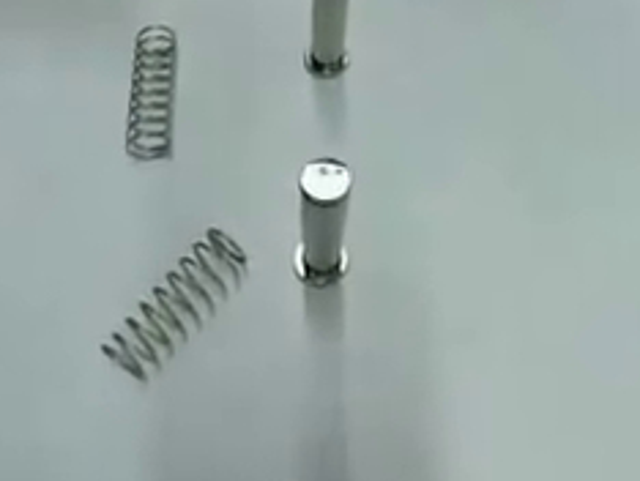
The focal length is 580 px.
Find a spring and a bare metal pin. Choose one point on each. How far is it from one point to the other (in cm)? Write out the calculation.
Spring: pixel (181, 301), depth: about 17.9 cm
Bare metal pin: pixel (321, 260), depth: about 16.9 cm
Difference in the image plane: about 4.6 cm
Depth difference = 17.9 - 16.9 = 1.0 cm
Total distance = sqrt(difference in the image plane^2 + depth difference^2) = sqrt(4.6^2 + 1.0^2) = 4.7 cm
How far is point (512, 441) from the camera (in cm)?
17.2
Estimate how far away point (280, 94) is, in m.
0.199
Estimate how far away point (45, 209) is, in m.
0.185
